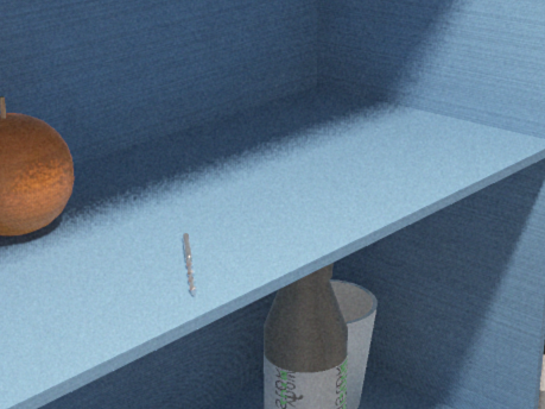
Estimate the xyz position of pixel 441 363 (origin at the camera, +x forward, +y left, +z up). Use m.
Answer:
(0.730, -0.113, -0.107)

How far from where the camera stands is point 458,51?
64.9 cm

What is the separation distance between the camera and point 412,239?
716 mm

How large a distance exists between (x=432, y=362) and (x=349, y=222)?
0.252m

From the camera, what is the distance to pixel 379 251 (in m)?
0.739

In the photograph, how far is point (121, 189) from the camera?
0.557 m

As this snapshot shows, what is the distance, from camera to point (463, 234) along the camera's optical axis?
2.250 ft

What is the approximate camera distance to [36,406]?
14.77 inches

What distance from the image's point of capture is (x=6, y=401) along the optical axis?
370 millimetres

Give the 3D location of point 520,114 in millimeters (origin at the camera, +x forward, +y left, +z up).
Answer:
(632, -145, 53)

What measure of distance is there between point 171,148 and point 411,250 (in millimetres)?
193

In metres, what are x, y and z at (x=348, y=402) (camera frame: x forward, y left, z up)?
(0.719, -0.051, -0.132)

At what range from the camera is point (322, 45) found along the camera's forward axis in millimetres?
721

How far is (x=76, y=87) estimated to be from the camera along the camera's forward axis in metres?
0.580
